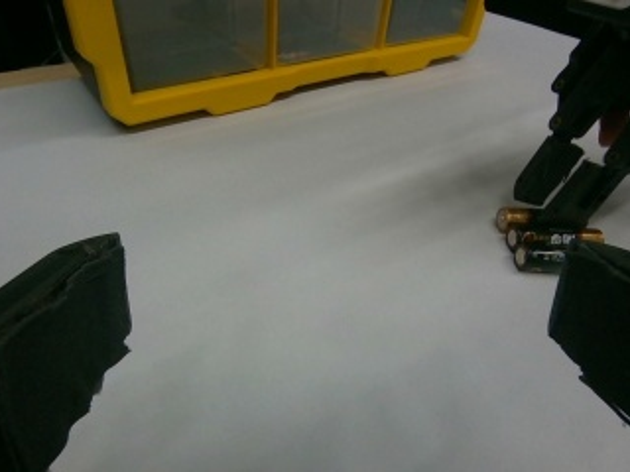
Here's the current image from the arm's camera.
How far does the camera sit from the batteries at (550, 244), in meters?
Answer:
~0.232 meters
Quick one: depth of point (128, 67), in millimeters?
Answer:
~286 millimeters
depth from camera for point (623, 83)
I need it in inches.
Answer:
~8.9 inches
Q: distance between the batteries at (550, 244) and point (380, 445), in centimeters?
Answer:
~14.5 centimeters
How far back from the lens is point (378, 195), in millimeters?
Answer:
~277 millimeters
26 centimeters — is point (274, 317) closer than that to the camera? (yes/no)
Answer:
Yes
